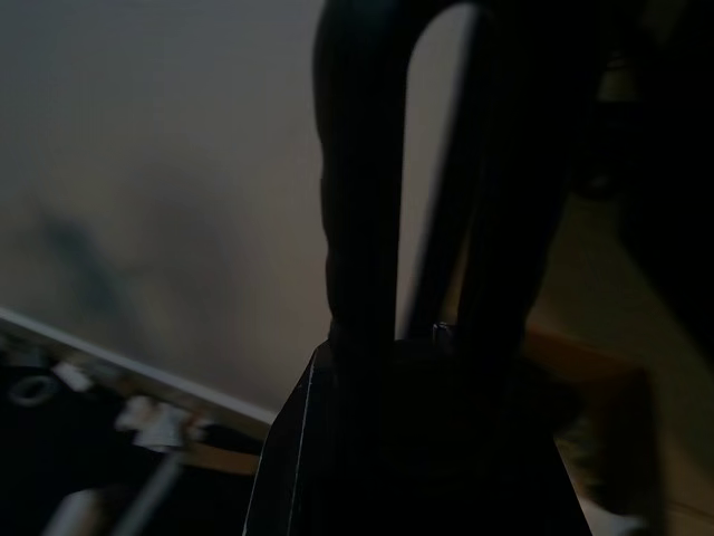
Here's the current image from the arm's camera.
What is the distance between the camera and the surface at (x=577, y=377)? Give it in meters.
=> ~0.795 meters
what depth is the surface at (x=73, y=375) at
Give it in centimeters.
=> ~82.0 centimeters
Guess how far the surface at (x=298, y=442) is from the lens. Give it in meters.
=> ~0.066 meters
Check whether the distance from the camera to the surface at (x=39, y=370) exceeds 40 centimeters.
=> yep
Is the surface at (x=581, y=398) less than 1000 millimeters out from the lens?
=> yep
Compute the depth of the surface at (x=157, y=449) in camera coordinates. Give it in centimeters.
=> ~73.2 centimeters
